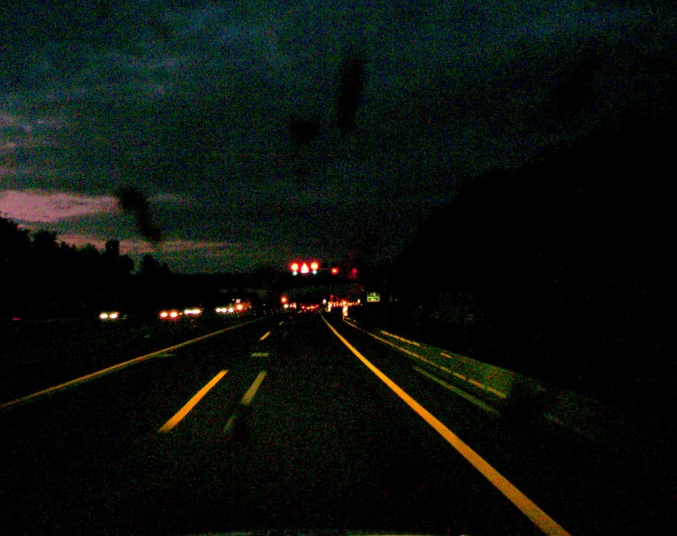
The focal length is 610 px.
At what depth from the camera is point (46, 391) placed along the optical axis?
1041 centimetres

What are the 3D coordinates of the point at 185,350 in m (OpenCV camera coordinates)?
(-5.00, 2.67, 19.42)

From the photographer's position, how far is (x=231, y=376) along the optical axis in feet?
41.3

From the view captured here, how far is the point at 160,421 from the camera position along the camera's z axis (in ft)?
25.3

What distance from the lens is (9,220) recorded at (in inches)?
2937

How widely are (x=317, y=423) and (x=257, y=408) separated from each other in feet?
4.98

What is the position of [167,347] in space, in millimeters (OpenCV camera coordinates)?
(-6120, 2798, 21205)

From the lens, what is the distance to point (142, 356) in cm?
1782

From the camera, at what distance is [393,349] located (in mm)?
18708

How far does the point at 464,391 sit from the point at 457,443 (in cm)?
376

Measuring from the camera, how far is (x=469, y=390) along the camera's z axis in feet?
33.6

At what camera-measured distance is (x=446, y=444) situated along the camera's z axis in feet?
21.4

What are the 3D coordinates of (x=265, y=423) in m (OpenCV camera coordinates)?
(-0.93, 1.95, 7.59)

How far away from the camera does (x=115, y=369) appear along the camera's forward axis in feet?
46.3
